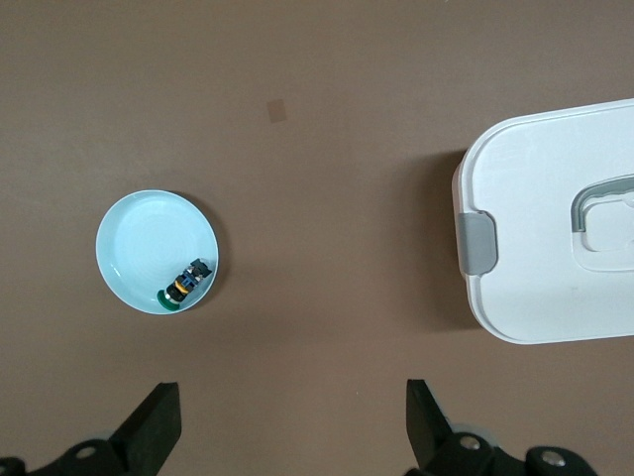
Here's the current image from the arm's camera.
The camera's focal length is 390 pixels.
* **the light blue plate span across:** 18.4 centimetres
* **the light blue plate depth from viewpoint:** 57.0 centimetres
